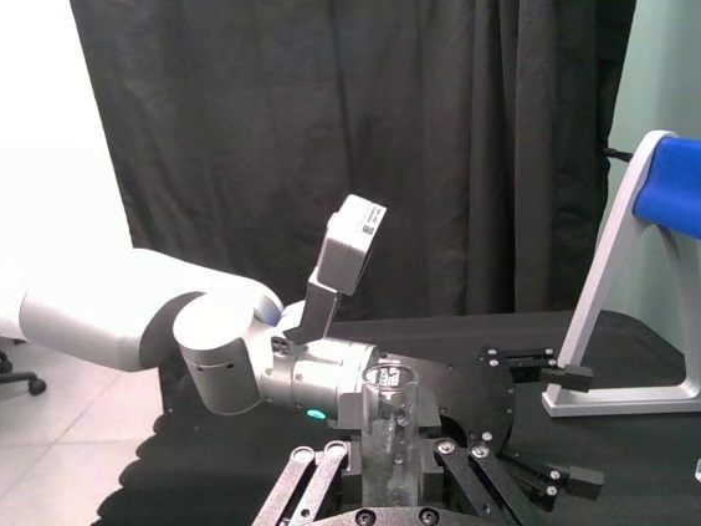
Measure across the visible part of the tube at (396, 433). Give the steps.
True span ≈ 1.7 cm
Edges: (362, 433), (419, 433)
Span in pixels = 419 - 362 = 57 px
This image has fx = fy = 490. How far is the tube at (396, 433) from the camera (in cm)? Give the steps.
Distance = focal length × true span / span in pixels = 490 × 1.7 / 57 = 14.6 cm
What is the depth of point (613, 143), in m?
1.257
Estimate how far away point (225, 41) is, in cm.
113.4
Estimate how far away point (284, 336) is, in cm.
32.9
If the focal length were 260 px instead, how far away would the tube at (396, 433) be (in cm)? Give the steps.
Distance = focal length × true span / span in pixels = 260 × 1.7 / 57 = 7.8 cm
